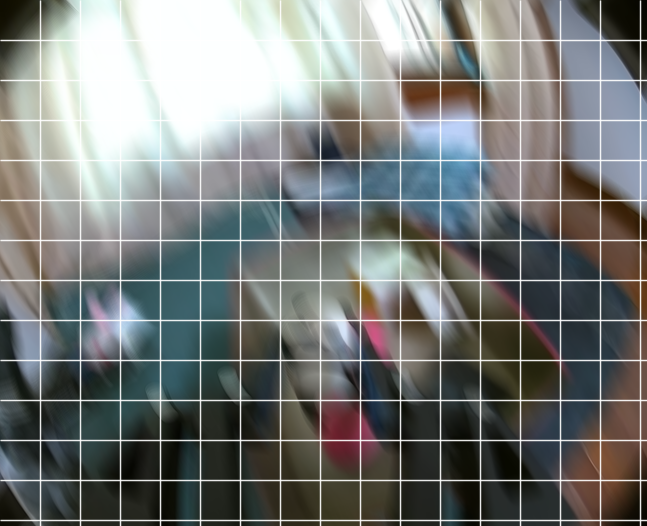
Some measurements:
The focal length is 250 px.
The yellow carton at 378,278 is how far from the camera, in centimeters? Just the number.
19.5
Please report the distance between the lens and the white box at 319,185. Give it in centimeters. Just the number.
43.8
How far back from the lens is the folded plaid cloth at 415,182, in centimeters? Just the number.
26.3
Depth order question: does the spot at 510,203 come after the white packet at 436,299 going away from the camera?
yes
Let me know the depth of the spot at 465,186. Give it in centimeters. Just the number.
22.0
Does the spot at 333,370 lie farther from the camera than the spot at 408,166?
no
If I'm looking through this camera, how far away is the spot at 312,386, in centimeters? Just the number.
9.6
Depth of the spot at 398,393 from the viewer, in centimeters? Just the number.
7.2
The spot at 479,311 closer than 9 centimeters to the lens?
no
